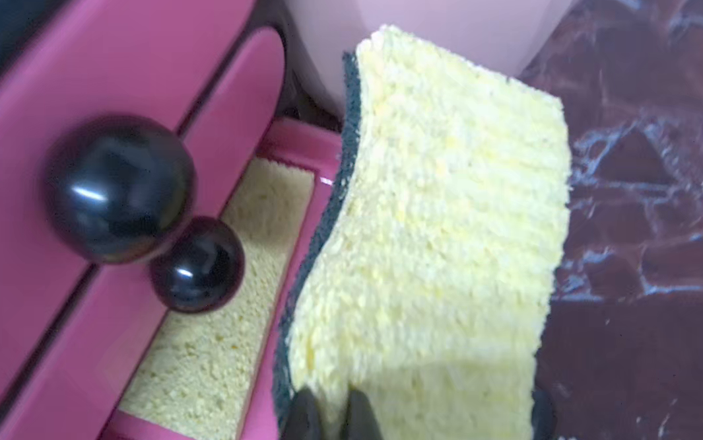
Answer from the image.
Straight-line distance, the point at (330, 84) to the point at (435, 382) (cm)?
16.1 cm
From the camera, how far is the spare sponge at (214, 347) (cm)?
20.0 cm
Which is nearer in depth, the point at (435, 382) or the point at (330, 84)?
The point at (435, 382)
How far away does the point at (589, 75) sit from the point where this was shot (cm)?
29.2 cm
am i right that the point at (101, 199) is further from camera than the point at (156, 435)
No
